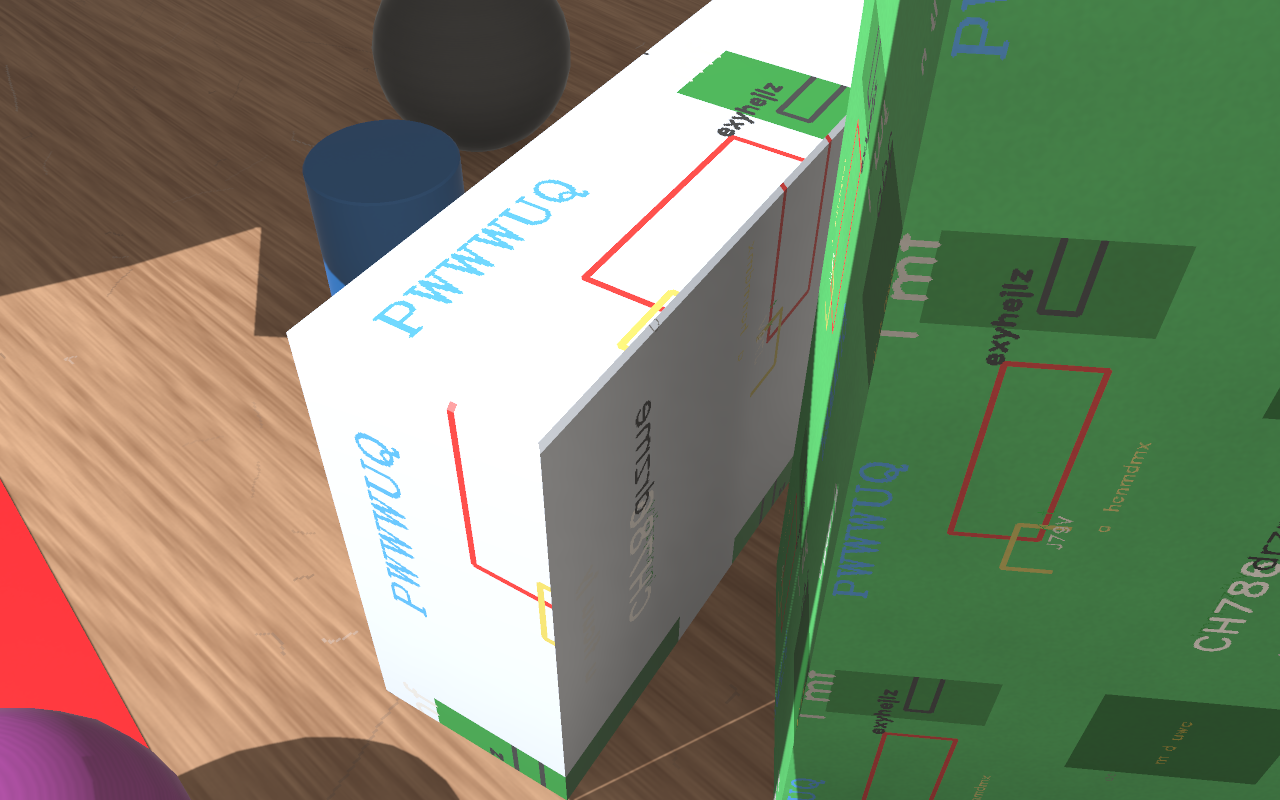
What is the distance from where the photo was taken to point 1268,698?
0.481 ft

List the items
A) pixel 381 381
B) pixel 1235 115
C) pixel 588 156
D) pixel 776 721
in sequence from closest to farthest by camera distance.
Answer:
pixel 1235 115, pixel 381 381, pixel 588 156, pixel 776 721

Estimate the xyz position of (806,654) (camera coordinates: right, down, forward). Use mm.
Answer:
(23, 36, 158)

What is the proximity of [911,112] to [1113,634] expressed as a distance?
0.08m

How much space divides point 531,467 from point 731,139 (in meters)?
0.07

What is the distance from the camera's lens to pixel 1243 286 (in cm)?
10.2

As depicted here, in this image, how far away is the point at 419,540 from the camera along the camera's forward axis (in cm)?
16.3

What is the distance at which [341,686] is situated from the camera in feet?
0.69

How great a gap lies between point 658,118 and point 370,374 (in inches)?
2.78

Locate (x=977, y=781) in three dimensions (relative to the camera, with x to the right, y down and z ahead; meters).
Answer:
(0.051, 0.057, 0.169)

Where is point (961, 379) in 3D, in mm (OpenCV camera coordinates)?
(32, -2, 113)

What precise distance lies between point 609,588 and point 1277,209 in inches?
4.16

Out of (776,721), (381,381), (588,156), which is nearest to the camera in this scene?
(381,381)

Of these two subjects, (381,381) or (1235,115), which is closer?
(1235,115)

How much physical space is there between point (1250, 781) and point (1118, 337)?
0.09 metres

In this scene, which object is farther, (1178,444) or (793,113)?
(793,113)

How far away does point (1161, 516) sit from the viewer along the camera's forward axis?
0.408 ft

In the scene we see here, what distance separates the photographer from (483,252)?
158mm

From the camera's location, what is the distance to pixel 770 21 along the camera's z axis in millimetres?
209

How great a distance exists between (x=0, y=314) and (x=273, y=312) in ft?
0.23

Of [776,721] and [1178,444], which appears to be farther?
[776,721]

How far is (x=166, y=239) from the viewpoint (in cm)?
30.8

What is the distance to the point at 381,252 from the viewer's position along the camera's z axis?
238 mm
